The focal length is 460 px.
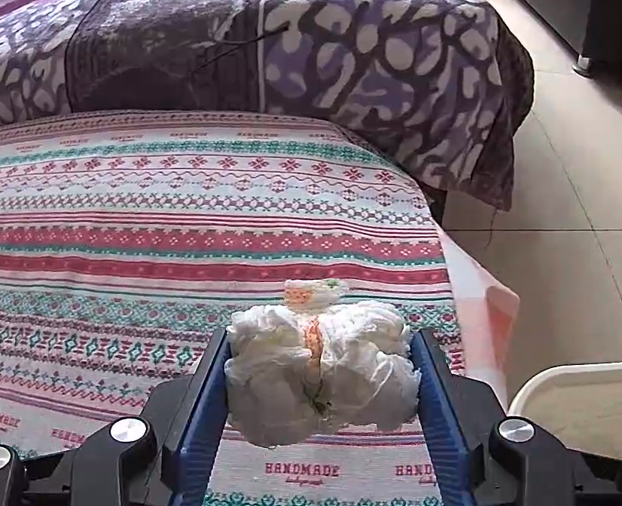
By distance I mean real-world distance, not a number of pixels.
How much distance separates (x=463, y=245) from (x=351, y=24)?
1.222 feet

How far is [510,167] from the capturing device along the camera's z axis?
51.5 cm

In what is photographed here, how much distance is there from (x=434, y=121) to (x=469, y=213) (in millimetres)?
286

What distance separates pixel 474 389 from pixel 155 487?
0.065m

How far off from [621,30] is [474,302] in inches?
41.96

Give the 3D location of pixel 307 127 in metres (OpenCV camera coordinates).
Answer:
(-0.004, -0.124, 0.452)

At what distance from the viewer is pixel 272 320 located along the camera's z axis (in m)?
0.108

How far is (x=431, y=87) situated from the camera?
458 millimetres

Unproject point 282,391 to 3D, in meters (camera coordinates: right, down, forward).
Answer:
(-0.007, 0.031, 0.103)

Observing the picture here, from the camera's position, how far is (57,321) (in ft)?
1.003

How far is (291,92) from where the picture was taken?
0.494 metres

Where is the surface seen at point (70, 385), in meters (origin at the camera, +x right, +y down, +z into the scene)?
(-0.160, 0.090, 0.272)

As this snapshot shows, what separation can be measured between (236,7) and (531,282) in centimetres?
53.9

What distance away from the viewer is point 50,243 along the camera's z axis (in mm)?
351

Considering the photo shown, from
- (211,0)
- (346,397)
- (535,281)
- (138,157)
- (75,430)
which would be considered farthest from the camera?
(535,281)

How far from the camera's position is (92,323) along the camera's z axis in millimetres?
305

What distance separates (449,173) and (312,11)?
0.236m

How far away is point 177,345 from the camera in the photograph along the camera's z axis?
291 mm

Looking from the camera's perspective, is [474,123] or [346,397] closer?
[346,397]

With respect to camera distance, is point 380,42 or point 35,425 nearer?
point 35,425

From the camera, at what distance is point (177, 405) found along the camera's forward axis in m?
0.086

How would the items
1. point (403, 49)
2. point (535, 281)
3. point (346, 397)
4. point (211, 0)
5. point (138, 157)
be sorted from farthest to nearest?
point (535, 281) → point (211, 0) → point (403, 49) → point (138, 157) → point (346, 397)

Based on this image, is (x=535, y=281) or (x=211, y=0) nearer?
(x=211, y=0)
